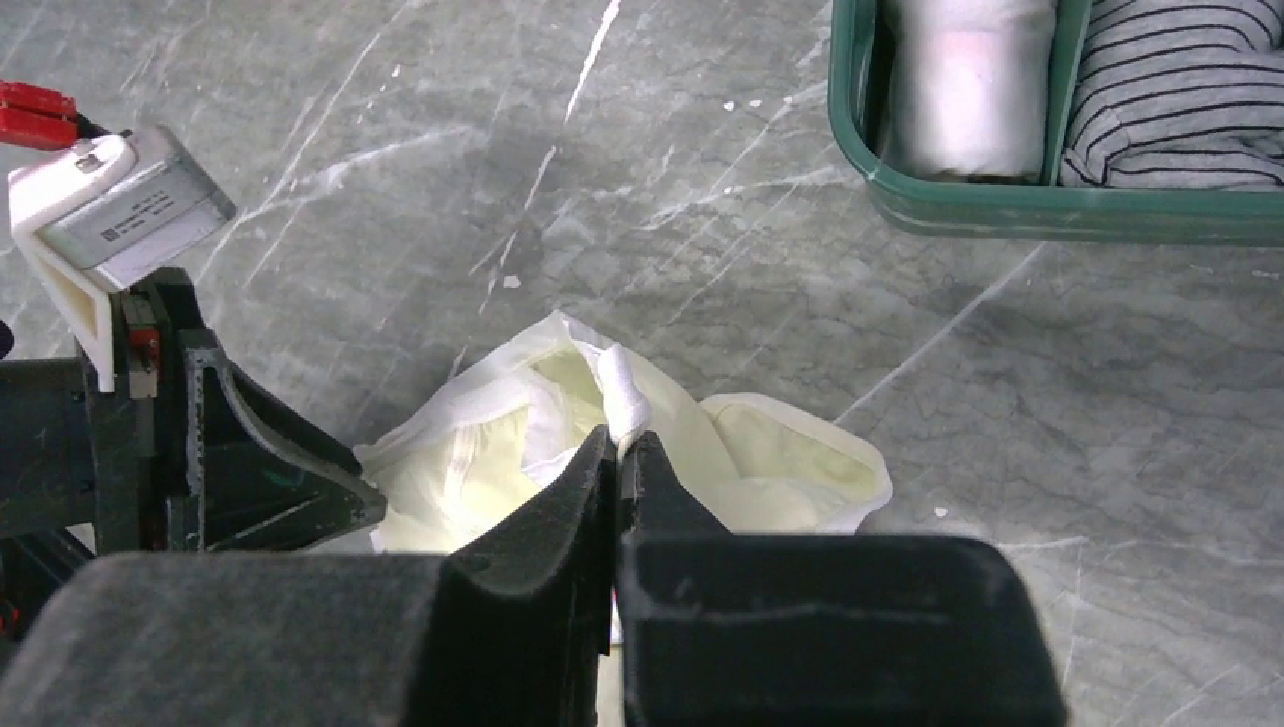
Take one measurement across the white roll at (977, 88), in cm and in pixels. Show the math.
Actual size ≈ 4.6 cm
Opposite edges: (891, 85), (1047, 92)
Size in pixels = √((1047 - 891)² + (92 - 85)²) = 156 px
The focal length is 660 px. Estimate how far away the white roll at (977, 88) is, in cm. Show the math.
Depth = focal length × actual size / size in pixels = 660 × 4.6 / 156 = 19.5 cm
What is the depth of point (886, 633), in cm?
3.1
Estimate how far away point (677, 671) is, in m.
0.030
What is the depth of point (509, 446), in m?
0.282
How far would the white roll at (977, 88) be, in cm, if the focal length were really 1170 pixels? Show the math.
Depth = focal length × actual size / size in pixels = 1170 × 4.6 / 156 = 34.5 cm
